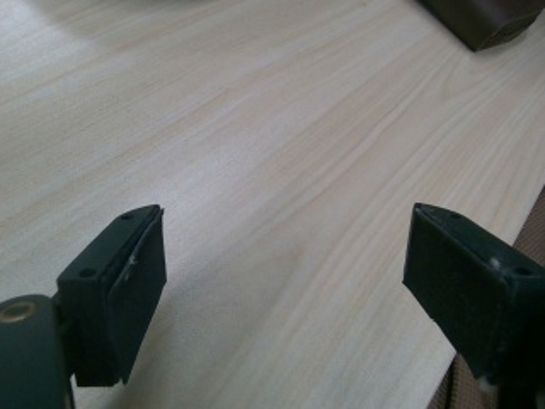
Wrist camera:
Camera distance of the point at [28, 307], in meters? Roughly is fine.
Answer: 0.06 m
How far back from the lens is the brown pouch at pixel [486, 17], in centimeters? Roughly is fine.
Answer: 24 cm
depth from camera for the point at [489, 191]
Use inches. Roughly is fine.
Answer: 8 in
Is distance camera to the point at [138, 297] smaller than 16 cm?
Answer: yes
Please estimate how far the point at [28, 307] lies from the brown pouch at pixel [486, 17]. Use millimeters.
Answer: 289 mm
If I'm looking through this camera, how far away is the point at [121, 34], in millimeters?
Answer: 169 mm
